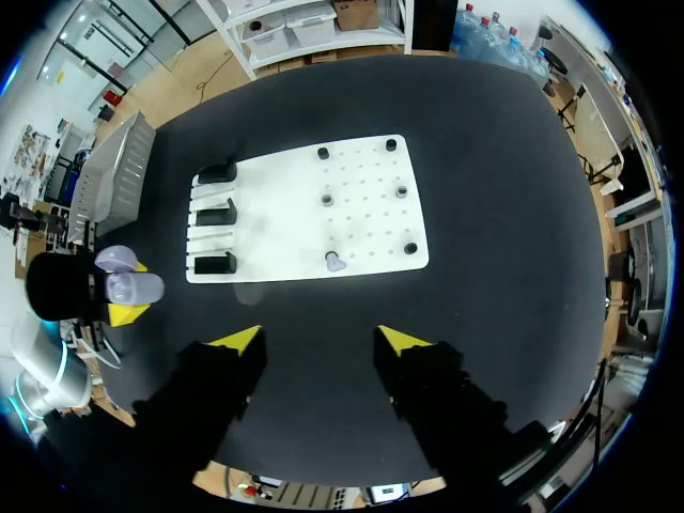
The point at column 173, row 141 lies at a distance from the earbud at column 335, row 260 of about 38.7 centimetres.
The distance separating the point at column 330, row 397 and the point at column 212, row 290 is roughly 19.6 centimetres.
As far as I can tell, the earbud at column 335, row 260 is 20.2 centimetres from the camera.
Relative to the camera, the point at column 173, row 141 sits at a depth of 31.9 centimetres.
The point at column 467, row 250 sits 21.3 centimetres from the camera.
